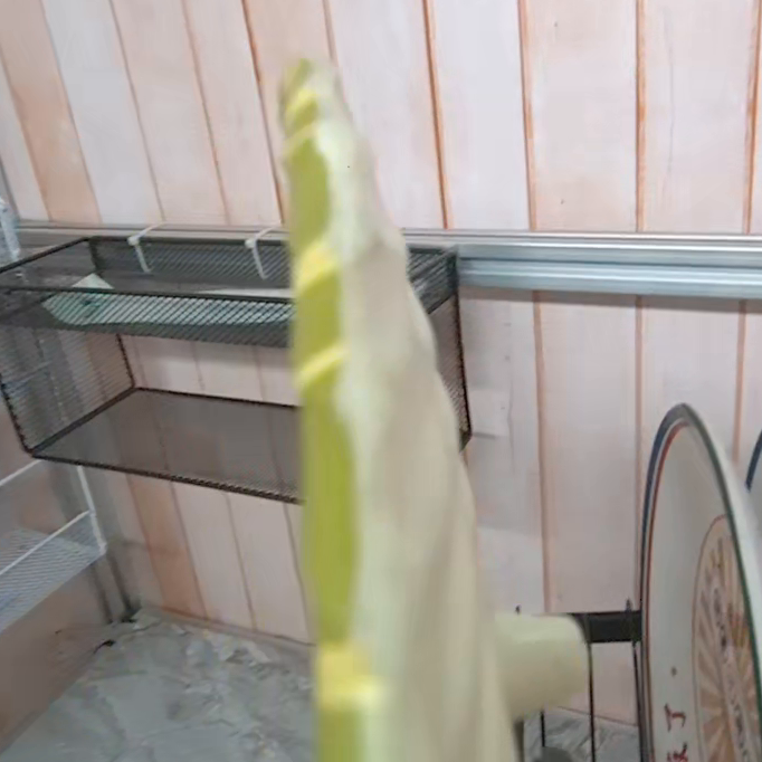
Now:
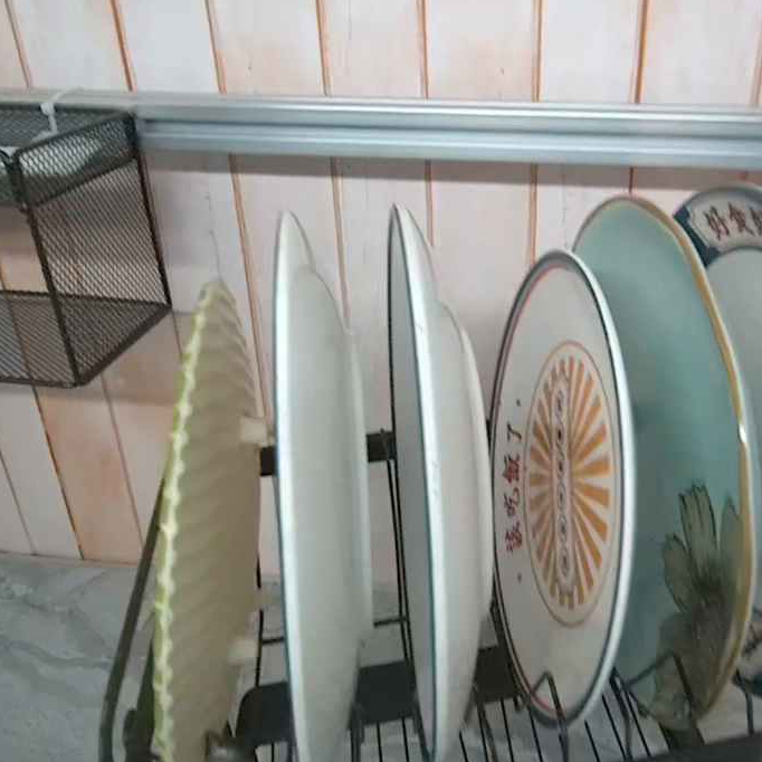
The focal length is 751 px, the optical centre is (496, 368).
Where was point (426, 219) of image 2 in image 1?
[735, 353]
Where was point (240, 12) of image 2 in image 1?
[559, 152]
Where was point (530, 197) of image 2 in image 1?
out of view
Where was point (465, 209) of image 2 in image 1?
out of view
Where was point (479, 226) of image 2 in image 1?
out of view
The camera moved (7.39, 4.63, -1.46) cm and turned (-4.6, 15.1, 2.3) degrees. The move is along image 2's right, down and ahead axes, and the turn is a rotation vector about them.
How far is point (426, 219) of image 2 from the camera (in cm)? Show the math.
Same point in image 1: (735, 353)
Lens distortion: small, but non-square pixels can throw off triangulation
Depth ≈ 54.1 cm
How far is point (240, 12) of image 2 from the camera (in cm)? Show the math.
Same point in image 1: (559, 152)
Lens distortion: small, but non-square pixels can throw off triangulation
Depth ≈ 49.4 cm
